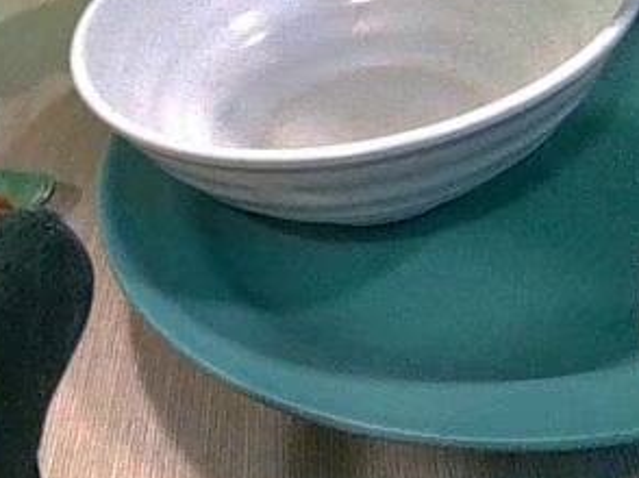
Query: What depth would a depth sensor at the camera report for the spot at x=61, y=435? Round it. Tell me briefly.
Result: Looks like 9 inches.
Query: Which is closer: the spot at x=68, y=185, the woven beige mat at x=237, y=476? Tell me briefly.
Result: The woven beige mat at x=237, y=476 is in front.
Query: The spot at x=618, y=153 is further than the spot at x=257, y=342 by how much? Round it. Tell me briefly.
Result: The gap is 2 inches.
